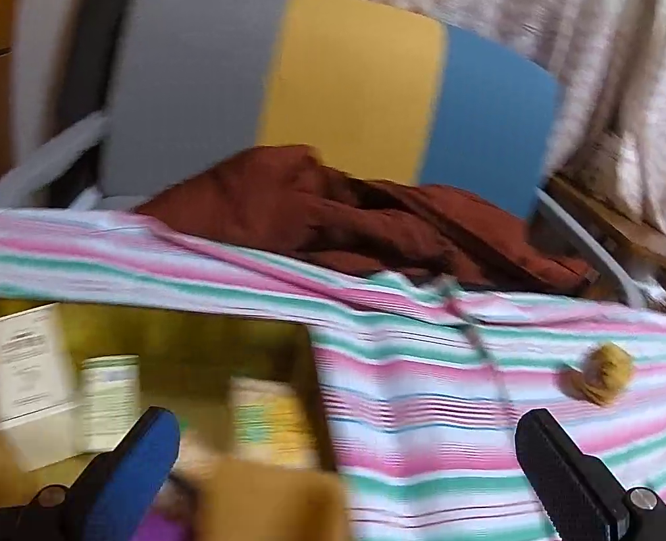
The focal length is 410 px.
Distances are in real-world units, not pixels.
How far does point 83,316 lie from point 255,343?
0.128 m

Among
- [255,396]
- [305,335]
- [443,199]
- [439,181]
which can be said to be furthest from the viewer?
[439,181]

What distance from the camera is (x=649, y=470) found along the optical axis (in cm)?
27.7

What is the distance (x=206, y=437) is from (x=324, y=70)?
31.36 inches

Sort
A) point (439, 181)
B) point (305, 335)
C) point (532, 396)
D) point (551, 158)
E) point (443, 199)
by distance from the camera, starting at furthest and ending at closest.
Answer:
point (551, 158), point (439, 181), point (443, 199), point (532, 396), point (305, 335)

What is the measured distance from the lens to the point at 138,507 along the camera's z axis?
7.6 centimetres

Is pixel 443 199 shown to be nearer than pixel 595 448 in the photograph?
No

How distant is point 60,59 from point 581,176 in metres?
1.733

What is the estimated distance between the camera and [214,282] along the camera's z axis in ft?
1.232

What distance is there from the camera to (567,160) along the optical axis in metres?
1.171

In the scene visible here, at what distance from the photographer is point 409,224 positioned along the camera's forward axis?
55.3 cm

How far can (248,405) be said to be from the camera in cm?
23.4

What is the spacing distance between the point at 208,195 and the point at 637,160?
129.0 cm

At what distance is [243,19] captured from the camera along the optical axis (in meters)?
0.756

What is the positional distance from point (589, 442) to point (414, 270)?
1.094 feet

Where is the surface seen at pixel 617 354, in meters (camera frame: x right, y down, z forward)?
(0.285, 0.081, 0.327)

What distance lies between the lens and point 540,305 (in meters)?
0.473

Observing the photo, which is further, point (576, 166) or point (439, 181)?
point (576, 166)

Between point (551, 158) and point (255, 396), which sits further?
point (551, 158)

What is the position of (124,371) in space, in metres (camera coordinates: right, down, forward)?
(-0.134, 0.063, 0.229)

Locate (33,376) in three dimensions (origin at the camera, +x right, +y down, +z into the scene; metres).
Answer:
(-0.176, 0.059, 0.184)

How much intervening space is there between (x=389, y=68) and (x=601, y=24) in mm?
708

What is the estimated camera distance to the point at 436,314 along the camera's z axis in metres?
0.404
